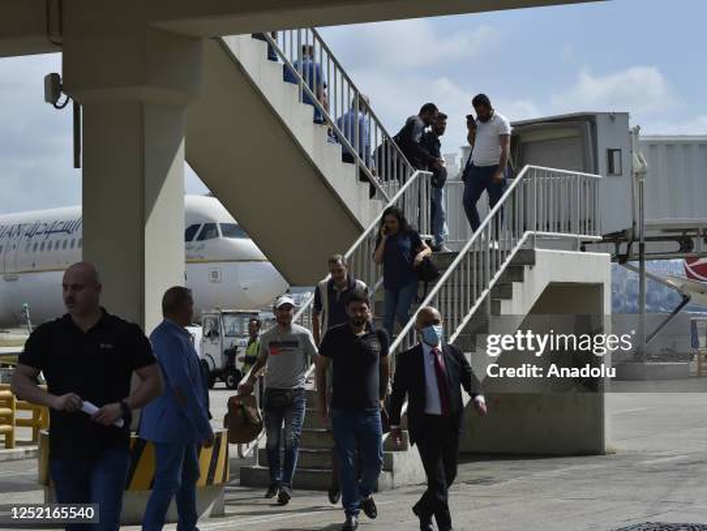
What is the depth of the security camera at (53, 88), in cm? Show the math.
Endpoints: (53, 72), (54, 105)
Physical size ≈ 27.8 cm
Size in the image = sqrt((54 - 53)^2 + (105 - 72)^2) = 33 px
Focal length ≈ 1500 px
Distance from the camera = focal length * physical size / size in the image = 1500 * 27.8 / 33 = 1263.6 cm
